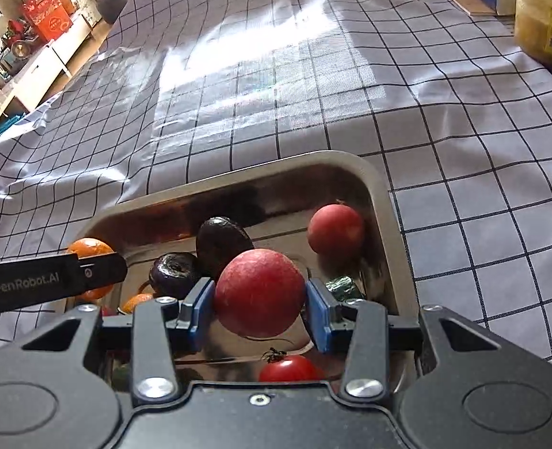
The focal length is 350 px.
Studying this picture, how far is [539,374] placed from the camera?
0.052 m

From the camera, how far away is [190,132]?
0.327 m

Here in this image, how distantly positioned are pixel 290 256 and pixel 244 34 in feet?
1.106

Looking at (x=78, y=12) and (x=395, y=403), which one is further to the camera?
(x=78, y=12)

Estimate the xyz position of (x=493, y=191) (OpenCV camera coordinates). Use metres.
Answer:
(0.156, -0.021, 0.219)

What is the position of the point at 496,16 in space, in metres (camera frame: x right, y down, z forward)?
(0.273, -0.245, 0.316)

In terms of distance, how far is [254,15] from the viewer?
1.501ft

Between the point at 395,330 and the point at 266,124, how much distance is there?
24.5 cm

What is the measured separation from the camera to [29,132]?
47.3cm

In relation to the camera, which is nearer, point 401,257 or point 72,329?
point 72,329

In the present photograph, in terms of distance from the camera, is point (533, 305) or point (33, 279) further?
point (533, 305)

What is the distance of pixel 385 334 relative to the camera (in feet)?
0.250

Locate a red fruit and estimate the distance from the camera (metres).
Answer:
[259,291], 0.123 metres

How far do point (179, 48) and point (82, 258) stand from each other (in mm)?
436

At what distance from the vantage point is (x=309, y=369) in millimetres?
178

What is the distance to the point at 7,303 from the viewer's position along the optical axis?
101 mm

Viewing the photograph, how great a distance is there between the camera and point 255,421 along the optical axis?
2.01 inches

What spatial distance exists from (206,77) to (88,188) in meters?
0.182
